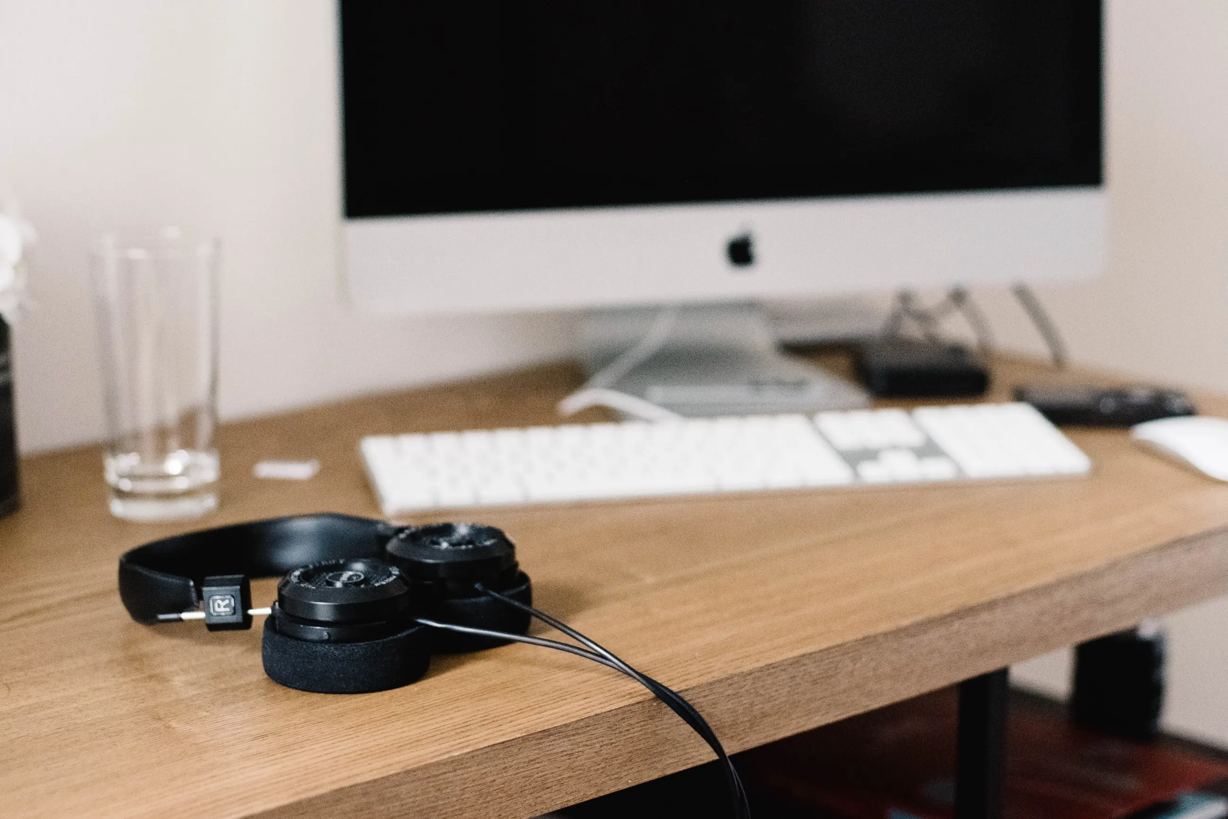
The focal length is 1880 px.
the headphone ear cup at pixel 345,661 vs the clear drinking glass at pixel 160,370 (larger):
The clear drinking glass
length (the black over-ear headphone at pixel 336,592):
18 centimetres
length (the white keyboard at pixel 716,458):
40 centimetres
the computer stand at pixel 707,362 z-depth:
131 centimetres
nearer item, the white keyboard at pixel 716,458 vs the headphone headband at pixel 240,556:
The headphone headband
breadth of the clear drinking glass at pixel 160,370:
6 centimetres
